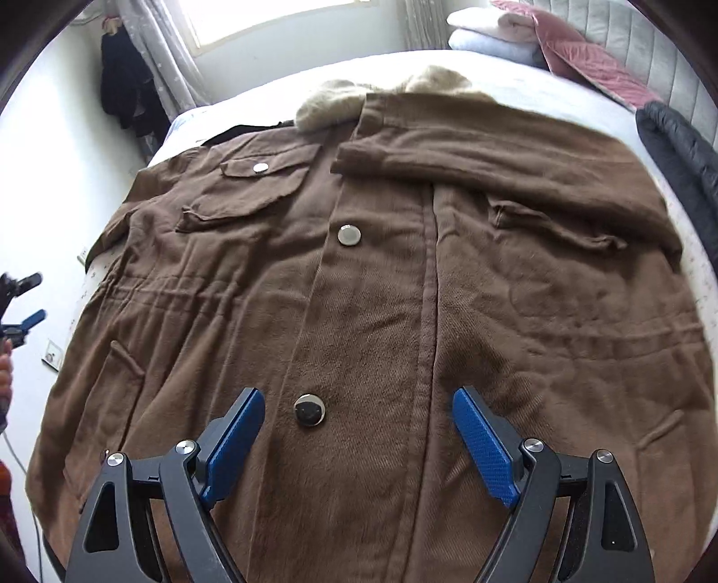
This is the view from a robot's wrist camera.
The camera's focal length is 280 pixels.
1. how far between the spot at pixel (302, 123) and the spot at pixel (540, 216)
Use cm. A rough figure will do.
Around 30 centimeters
2. Tell me the depth offset from the spot at pixel (211, 359) to the spot at pixel (436, 177). Use cm. A rough figure will do.
Around 5 centimeters
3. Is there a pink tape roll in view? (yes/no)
No
4. Give the pixel coordinates of the beige fleecy collar. (Use 'missing' if it's out of view.)
(332, 105)
